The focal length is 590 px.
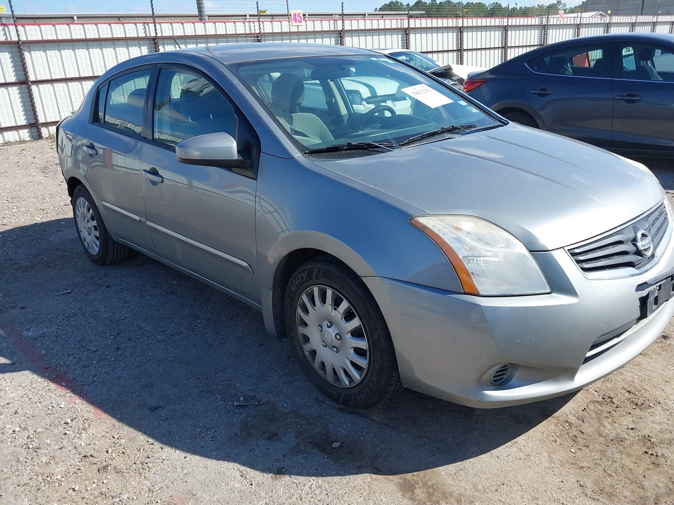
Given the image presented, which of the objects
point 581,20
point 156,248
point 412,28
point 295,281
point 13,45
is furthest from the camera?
point 581,20

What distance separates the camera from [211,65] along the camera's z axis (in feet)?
11.3

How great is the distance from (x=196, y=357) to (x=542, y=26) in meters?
23.4

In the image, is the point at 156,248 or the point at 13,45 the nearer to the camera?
the point at 156,248

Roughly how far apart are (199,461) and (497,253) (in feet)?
5.14

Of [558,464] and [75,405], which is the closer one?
[558,464]

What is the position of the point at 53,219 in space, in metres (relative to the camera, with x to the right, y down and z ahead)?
(-3.12, -0.36, 6.53)

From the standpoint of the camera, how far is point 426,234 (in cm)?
237

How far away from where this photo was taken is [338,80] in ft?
11.8

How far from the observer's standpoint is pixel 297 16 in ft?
60.1

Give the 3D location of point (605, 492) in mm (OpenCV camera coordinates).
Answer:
(1053, 941, 2294)

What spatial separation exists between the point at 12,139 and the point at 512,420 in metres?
13.4

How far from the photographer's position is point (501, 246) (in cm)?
234

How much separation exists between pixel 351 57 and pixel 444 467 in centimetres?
262

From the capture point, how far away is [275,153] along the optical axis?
2.99 meters

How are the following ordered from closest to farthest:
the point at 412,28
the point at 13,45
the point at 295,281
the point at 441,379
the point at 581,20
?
the point at 441,379 < the point at 295,281 < the point at 13,45 < the point at 412,28 < the point at 581,20

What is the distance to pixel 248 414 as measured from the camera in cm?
291

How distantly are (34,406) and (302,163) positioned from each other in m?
1.88

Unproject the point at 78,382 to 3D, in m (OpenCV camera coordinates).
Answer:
(-1.44, 0.72, 3.29)

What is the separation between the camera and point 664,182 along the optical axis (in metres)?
6.53

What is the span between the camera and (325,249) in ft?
8.69

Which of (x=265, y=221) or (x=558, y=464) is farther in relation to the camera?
(x=265, y=221)

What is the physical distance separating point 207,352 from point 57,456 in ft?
3.38
